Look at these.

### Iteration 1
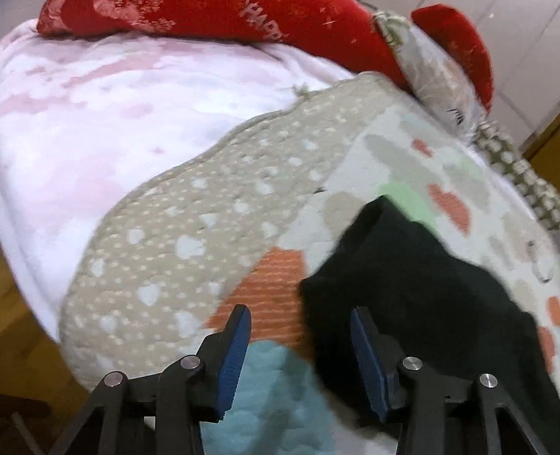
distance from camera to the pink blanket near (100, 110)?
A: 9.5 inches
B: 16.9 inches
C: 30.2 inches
A
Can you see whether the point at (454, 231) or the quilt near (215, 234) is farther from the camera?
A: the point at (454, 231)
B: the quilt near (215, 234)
A
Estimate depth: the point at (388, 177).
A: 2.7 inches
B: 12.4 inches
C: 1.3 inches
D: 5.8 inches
B

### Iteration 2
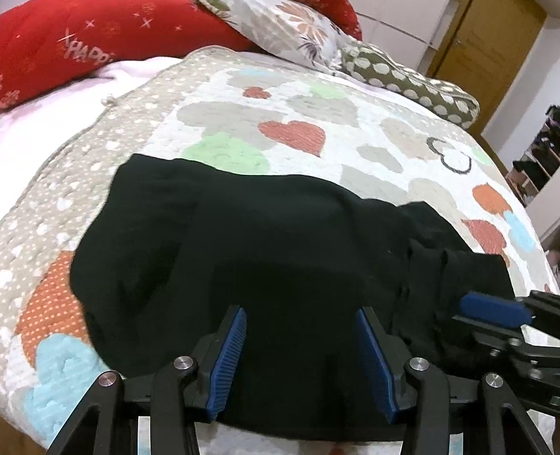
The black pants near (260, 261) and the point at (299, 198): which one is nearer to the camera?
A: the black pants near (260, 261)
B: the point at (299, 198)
A
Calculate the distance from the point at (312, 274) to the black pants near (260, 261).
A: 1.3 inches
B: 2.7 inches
A
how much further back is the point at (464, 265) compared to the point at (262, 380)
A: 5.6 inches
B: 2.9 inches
B
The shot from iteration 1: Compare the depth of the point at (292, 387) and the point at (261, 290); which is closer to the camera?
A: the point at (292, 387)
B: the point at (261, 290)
A

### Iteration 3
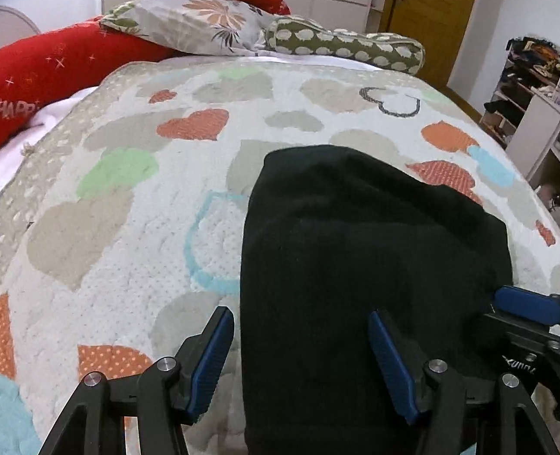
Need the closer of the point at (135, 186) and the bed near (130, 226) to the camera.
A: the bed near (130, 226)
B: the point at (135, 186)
A
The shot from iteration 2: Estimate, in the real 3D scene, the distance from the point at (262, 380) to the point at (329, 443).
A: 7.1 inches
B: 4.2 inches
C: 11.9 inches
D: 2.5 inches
D

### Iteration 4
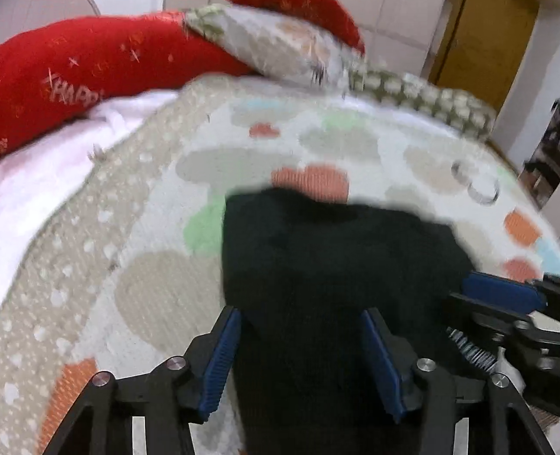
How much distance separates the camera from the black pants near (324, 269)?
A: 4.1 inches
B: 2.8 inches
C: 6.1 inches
C
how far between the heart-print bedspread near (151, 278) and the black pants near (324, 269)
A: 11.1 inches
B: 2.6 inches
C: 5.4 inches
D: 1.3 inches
C
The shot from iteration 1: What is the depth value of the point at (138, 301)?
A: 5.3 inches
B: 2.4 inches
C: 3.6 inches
A
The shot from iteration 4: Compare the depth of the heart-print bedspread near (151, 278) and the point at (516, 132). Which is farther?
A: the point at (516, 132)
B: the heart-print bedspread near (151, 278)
A
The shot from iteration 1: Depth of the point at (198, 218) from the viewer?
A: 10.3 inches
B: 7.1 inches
B
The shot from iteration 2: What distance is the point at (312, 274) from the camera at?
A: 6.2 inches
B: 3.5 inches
A
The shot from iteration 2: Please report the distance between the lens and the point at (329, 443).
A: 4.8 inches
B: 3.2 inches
A
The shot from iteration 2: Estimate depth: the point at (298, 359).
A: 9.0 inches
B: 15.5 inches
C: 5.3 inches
C
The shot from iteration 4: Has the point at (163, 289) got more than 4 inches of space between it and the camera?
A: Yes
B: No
A
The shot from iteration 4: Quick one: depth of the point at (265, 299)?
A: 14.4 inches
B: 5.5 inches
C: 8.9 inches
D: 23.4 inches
B
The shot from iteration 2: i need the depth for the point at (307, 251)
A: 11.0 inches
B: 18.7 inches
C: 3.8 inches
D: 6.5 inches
D
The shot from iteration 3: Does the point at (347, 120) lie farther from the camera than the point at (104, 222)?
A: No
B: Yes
B
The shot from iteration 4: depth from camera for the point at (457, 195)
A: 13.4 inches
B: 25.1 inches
A
